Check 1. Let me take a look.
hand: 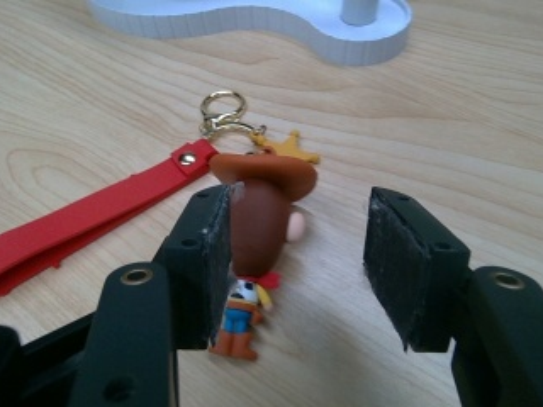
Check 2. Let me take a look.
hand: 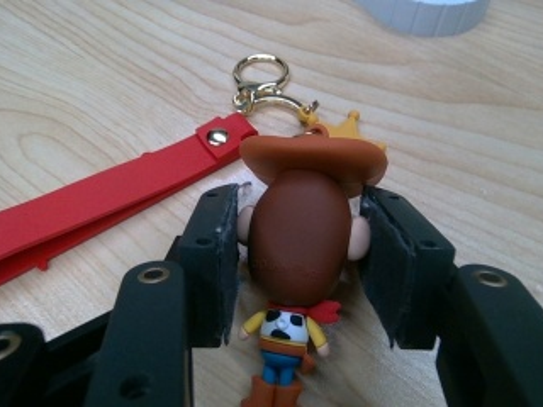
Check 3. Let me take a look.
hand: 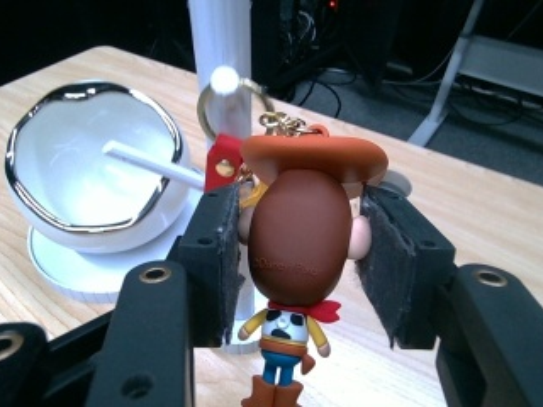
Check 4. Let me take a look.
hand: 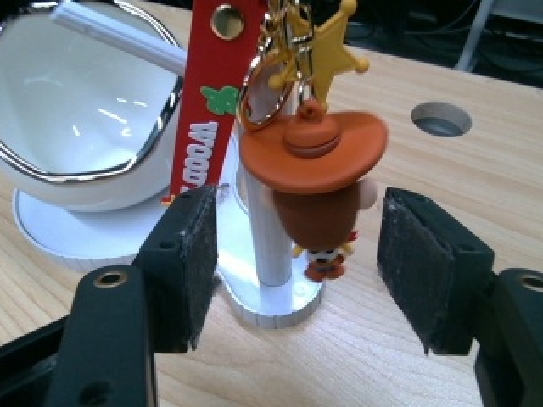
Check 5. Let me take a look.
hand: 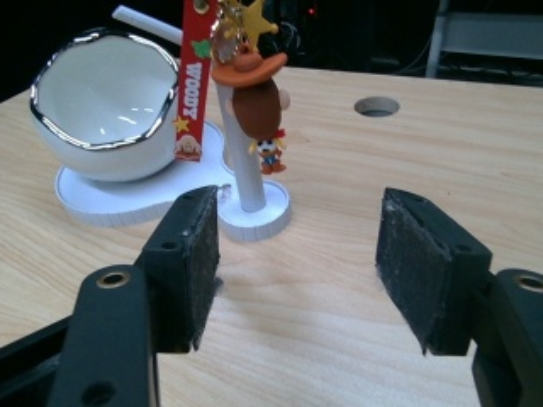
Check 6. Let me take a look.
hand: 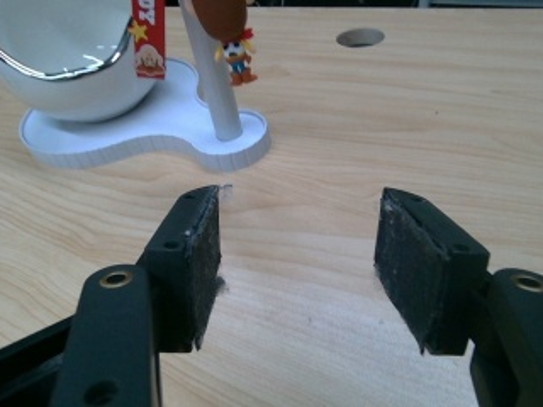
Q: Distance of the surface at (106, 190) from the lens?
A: 0.269 m
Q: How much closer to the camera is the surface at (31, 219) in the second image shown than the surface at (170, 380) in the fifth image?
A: 0.099 m
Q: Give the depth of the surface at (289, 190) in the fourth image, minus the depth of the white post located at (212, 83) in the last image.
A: -0.139 m
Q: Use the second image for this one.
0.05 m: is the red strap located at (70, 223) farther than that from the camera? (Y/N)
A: Y
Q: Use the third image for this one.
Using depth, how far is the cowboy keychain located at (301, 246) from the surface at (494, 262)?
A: 0.299 m
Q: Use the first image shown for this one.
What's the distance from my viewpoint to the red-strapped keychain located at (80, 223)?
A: 0.146 m
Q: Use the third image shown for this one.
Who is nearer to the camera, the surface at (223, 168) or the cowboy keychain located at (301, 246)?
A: the cowboy keychain located at (301, 246)
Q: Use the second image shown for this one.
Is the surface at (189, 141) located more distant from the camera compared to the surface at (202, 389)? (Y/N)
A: Y
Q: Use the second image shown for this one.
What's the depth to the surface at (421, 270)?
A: 0.069 m
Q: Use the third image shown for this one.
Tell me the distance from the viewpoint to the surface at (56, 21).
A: 1.172 m
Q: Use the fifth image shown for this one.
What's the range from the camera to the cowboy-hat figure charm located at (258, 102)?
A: 0.192 m
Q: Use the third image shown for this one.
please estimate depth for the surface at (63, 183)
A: 0.306 m
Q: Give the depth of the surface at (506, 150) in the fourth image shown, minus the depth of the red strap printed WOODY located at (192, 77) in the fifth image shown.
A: 0.083 m
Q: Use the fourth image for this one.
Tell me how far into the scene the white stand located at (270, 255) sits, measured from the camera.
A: 0.184 m
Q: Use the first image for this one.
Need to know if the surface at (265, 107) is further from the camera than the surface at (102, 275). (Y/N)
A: Y
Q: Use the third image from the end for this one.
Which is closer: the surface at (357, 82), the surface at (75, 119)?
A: the surface at (75, 119)
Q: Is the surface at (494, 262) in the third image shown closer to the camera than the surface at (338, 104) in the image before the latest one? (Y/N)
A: Y
